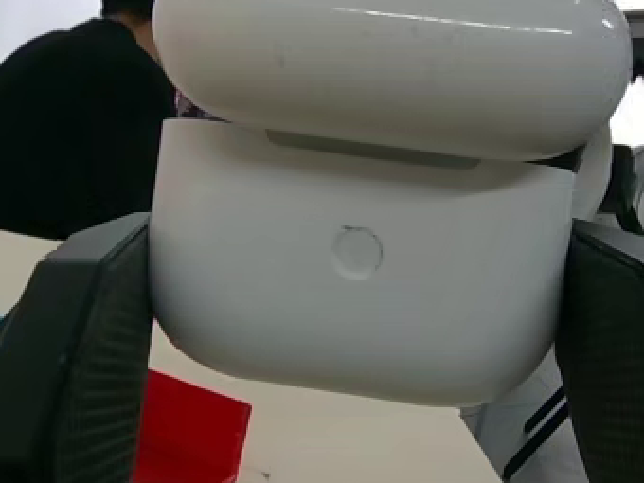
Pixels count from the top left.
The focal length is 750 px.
[INFO] the white case @ <389, 192> distance from the point at <406, 84>: 15 millimeters
[INFO] lens-to-point at <569, 269> distance: 94 millimeters
[INFO] camera depth of the white case @ <389, 192>: 88 millimeters
[INFO] the point at <459, 313> z distance from camera: 88 millimeters
[INFO] the point at <516, 19> distance from lens: 75 millimeters
